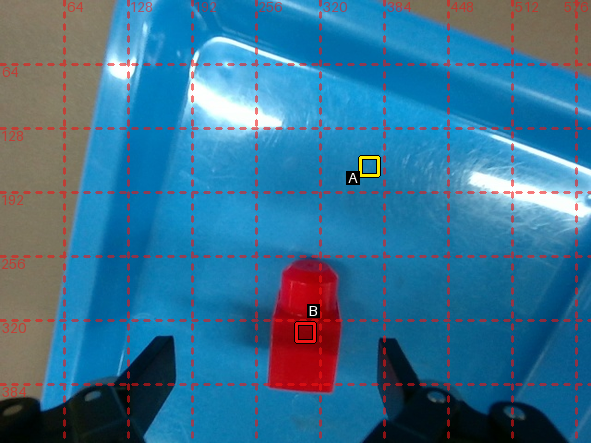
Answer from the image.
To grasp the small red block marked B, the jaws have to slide right.
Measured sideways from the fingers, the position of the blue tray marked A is 1.7 in right.
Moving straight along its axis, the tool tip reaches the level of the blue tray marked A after 0.5 in.
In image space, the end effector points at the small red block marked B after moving up.
